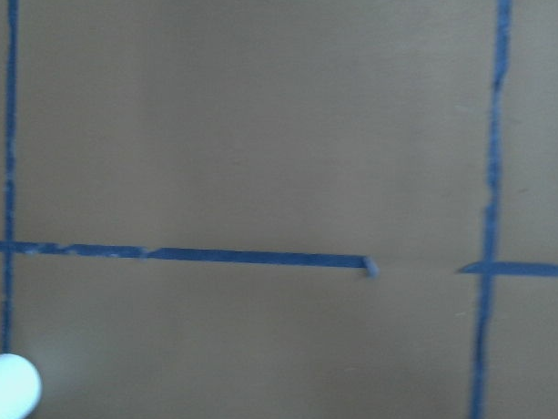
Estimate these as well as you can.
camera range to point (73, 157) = 0.352 m
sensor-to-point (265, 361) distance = 0.335 m
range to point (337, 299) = 0.326 m
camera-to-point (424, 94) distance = 0.314 m
